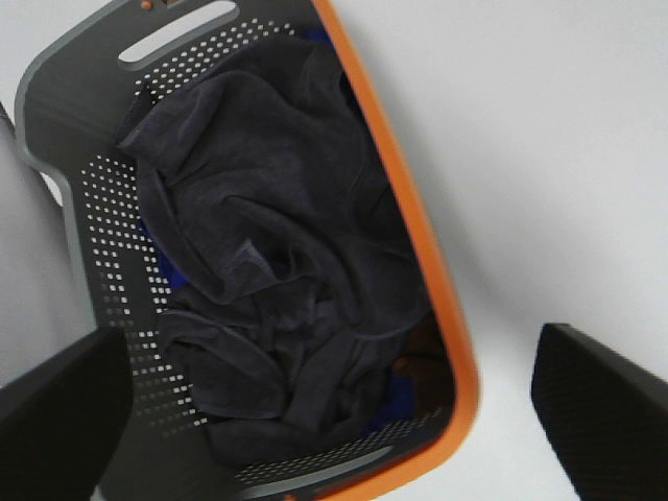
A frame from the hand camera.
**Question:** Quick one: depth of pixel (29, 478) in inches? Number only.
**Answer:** 3.2

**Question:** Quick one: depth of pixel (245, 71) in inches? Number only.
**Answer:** 18.1

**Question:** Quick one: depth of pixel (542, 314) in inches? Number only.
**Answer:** 17.0

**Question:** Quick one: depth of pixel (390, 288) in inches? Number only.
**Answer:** 14.7

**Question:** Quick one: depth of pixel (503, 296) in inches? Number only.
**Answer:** 17.5

